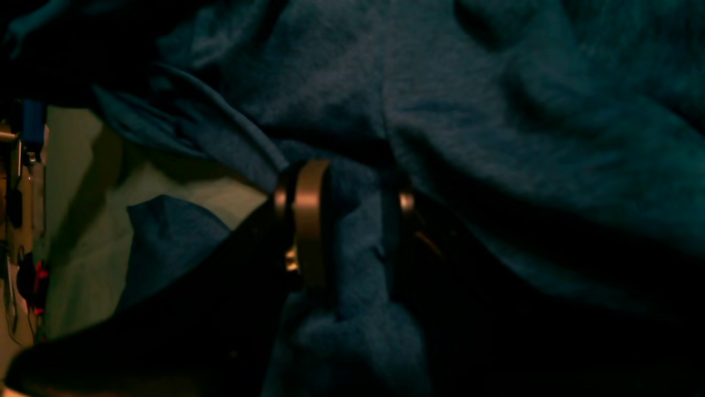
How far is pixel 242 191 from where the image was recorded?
0.16 metres

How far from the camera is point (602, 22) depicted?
8.7cm

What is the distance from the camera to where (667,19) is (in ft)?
0.26

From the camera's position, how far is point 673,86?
76mm

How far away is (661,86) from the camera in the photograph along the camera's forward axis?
7.7 cm

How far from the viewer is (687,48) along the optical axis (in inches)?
2.97

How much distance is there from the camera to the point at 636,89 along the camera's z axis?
0.08 metres

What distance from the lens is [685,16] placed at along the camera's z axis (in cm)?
7.5
